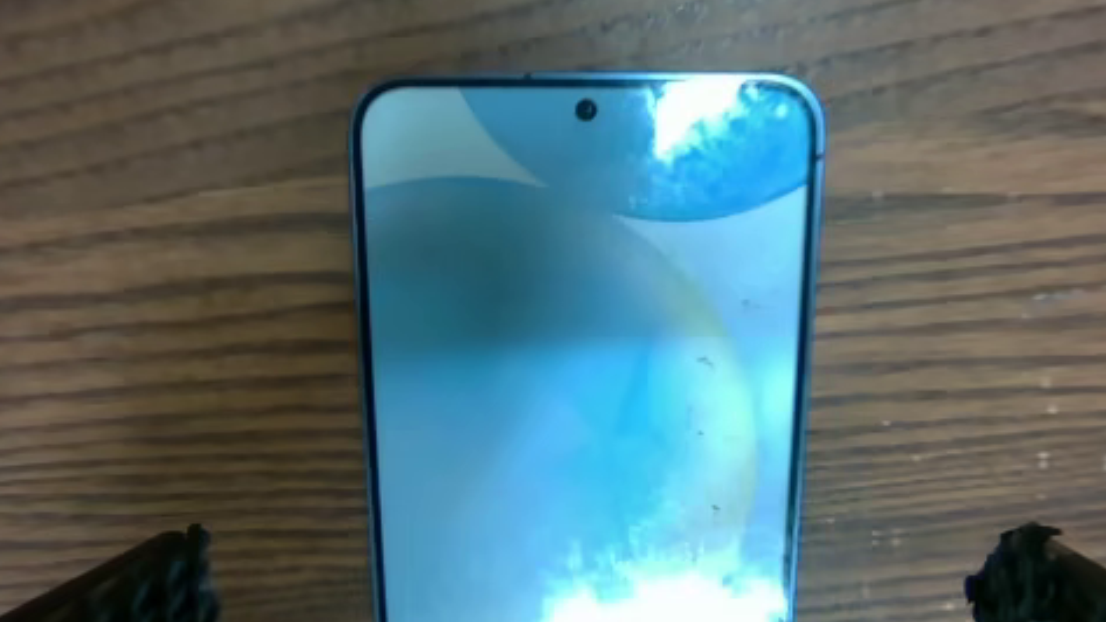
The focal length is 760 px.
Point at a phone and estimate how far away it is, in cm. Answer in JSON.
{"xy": [590, 204], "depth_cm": 12.2}
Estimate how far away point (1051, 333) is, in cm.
13.8
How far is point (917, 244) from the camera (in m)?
0.134
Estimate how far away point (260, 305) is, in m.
0.132
